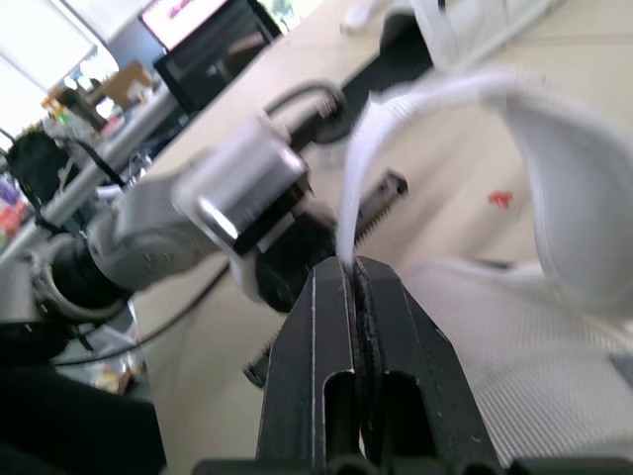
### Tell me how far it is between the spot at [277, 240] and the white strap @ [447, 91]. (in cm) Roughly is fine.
11 cm.

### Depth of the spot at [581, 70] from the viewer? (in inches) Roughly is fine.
9 in.

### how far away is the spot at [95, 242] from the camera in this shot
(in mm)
249 mm.

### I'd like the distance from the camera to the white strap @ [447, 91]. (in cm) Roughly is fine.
8 cm.

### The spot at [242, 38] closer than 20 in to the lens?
Nope.

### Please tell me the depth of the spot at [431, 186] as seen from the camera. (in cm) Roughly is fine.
26 cm.

